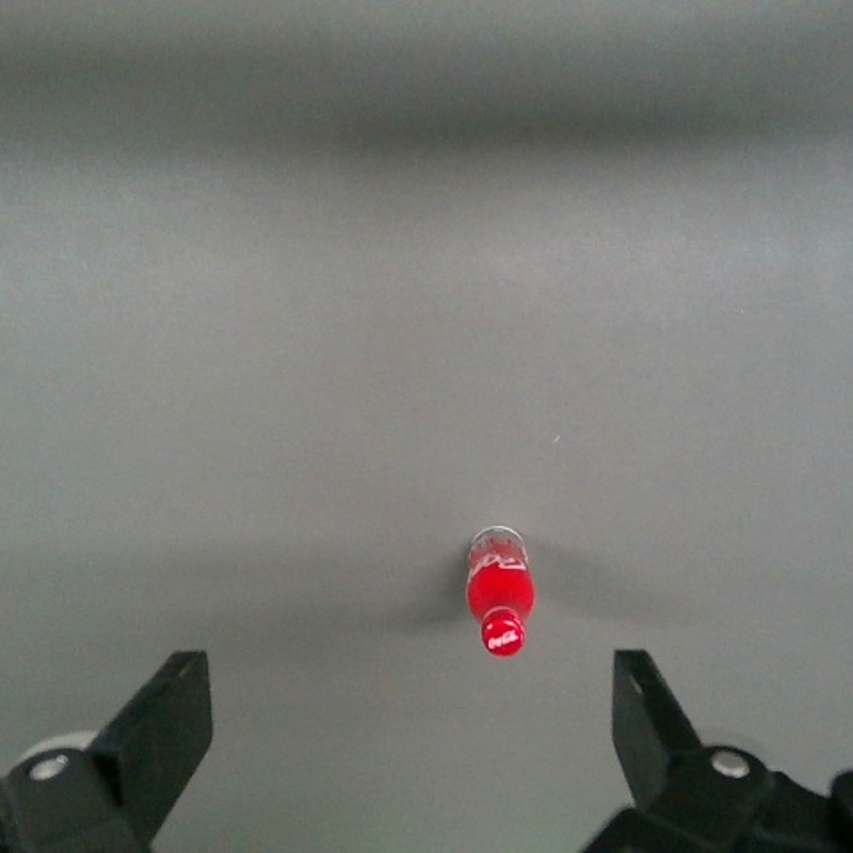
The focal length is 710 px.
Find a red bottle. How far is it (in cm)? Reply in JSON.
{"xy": [500, 585], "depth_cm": 54.1}
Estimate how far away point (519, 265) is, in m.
0.603
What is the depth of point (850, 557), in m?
0.633
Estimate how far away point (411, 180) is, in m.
0.595
